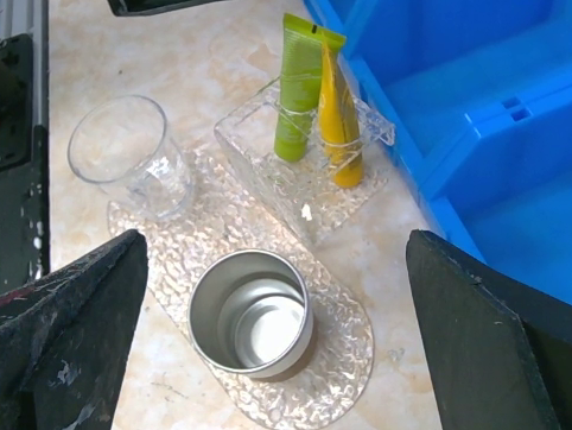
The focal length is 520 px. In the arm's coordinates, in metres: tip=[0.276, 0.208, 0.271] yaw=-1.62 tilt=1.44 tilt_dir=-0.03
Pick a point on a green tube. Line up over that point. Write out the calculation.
Green tube: pixel (305, 36)
Where the gripper would land: (340, 392)
Offset right in the image ≈ -0.003 m
Offset up in the image ≈ 0.200 m
Image right, in the arm's axes = (cos(yaw), sin(yaw)) = (cos(-1.62), sin(-1.62)) = (-0.049, -0.999)
Image up, in the arm's axes = (-sin(yaw), cos(yaw)) = (0.999, -0.049)
Move = offset right · image right + offset up · image up = -0.003 · (-0.049, -0.999) + 0.200 · (0.999, -0.049) = (0.200, -0.007) m
New position = tip + move = (0.276, 0.208) + (0.200, -0.007) = (0.476, 0.201) m
Length of the move = √(0.200² + (-0.007)²) = 0.200 m
Lined up to begin with (within 0.02 m)? 0.200 ≥ 0.02, so no
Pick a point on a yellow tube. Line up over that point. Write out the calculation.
Yellow tube: pixel (336, 107)
Where the gripper would land: (340, 392)
Offset right in the image ≈ 0.014 m
Offset up in the image ≈ 0.163 m
Image right, in the arm's axes = (cos(yaw), sin(yaw)) = (cos(-1.62), sin(-1.62)) = (-0.049, -0.999)
Image up, in the arm's axes = (-sin(yaw), cos(yaw)) = (0.999, -0.049)
Move = offset right · image right + offset up · image up = 0.014 · (-0.049, -0.999) + 0.163 · (0.999, -0.049) = (0.162, -0.022) m
New position = tip + move = (0.276, 0.208) + (0.162, -0.022) = (0.438, 0.186) m
Length of the move = √(0.162² + (-0.022)²) = 0.163 m
Lined up to begin with (within 0.02 m)? 0.163 ≥ 0.02, so no
